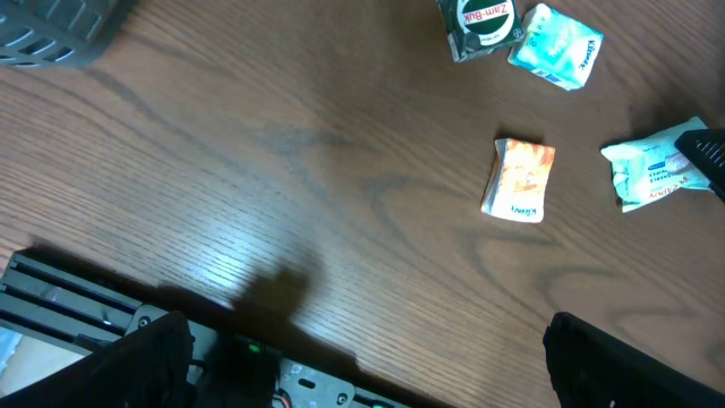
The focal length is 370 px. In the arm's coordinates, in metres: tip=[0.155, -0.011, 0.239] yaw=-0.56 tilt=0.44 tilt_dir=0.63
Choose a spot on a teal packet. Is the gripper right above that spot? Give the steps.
Teal packet: at (557, 51)
Spot straight below the gripper: (317, 226)
Gap right in the picture ≈ 0.218 m
Gap up in the picture ≈ 0.165 m
Picture right, in the arm's axes = (cos(yaw), sin(yaw)) = (cos(-0.56), sin(-0.56)) = (0.847, -0.531)
Picture up, in the arm's axes = (-sin(yaw), cos(yaw)) = (0.531, 0.847)
Move = gap right × picture right + gap up × picture up = 0.218 × (0.847, -0.531) + 0.165 × (0.531, 0.847) = (0.272, 0.024) m
New position = tip + move = (0.155, -0.011) + (0.272, 0.024) = (0.427, 0.013) m
Distance to move = √(0.272² + 0.024²) = 0.273 m
Lined up (within 0.02 m)? 0.273 ≥ 0.02, so no
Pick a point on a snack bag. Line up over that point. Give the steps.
Snack bag: at (653, 170)
Spot straight below the gripper: (317, 226)
Gap right in the picture ≈ 0.344 m
Gap up in the picture ≈ 0.058 m
Picture right, in the arm's axes = (cos(yaw), sin(yaw)) = (cos(-0.56), sin(-0.56)) = (0.847, -0.531)
Picture up, in the arm's axes = (-sin(yaw), cos(yaw)) = (0.531, 0.847)
Move = gap right × picture right + gap up × picture up = 0.344 × (0.847, -0.531) + 0.058 × (0.531, 0.847) = (0.322, -0.134) m
New position = tip + move = (0.155, -0.011) + (0.322, -0.134) = (0.477, -0.145) m
Distance to move = √(0.322² + (-0.134)²) = 0.349 m
Lined up to begin with (within 0.02 m)? 0.349 ≥ 0.02, so no
